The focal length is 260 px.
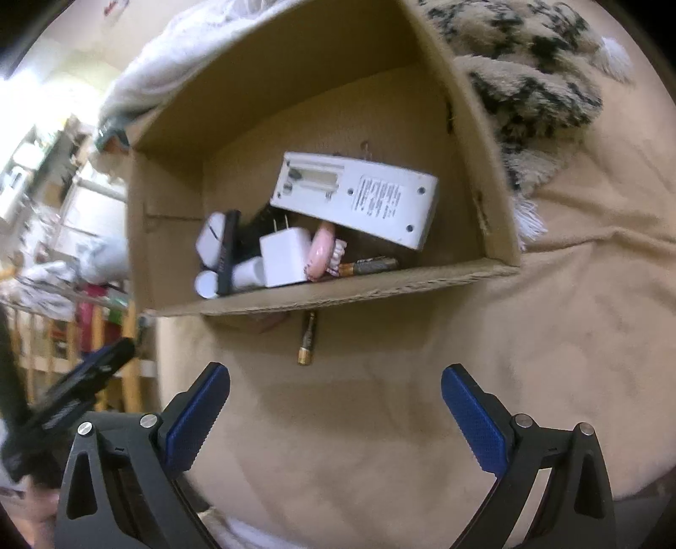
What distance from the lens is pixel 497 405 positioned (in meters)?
0.073

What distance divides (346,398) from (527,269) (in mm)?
154

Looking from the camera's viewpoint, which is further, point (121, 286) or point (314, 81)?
point (121, 286)

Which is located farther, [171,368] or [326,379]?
[171,368]

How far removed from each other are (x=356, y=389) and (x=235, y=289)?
0.140 metres

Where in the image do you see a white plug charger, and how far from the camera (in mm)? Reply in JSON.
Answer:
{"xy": [283, 255], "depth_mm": 199}

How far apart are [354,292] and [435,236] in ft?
0.312

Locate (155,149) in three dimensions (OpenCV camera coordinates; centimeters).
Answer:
(-20.0, -15.9, 20.3)

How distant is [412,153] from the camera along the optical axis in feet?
0.541

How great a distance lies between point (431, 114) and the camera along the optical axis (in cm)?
15.3

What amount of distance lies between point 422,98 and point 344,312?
7.16 inches

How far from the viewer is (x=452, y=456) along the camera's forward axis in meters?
0.134

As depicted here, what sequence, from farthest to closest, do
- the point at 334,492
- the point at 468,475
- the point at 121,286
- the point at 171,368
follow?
1. the point at 121,286
2. the point at 171,368
3. the point at 334,492
4. the point at 468,475

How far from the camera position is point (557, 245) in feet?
0.404

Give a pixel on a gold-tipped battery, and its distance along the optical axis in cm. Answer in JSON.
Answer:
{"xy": [307, 338], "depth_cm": 19.9}

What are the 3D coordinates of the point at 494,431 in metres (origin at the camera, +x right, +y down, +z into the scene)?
(0.049, 0.043, 0.061)

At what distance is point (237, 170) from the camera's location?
244 mm

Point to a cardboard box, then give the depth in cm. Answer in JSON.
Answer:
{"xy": [358, 291], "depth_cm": 10.2}

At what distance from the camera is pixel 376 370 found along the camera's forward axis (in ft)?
0.565

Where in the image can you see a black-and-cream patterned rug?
(528, 85)

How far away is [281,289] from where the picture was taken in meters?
0.188
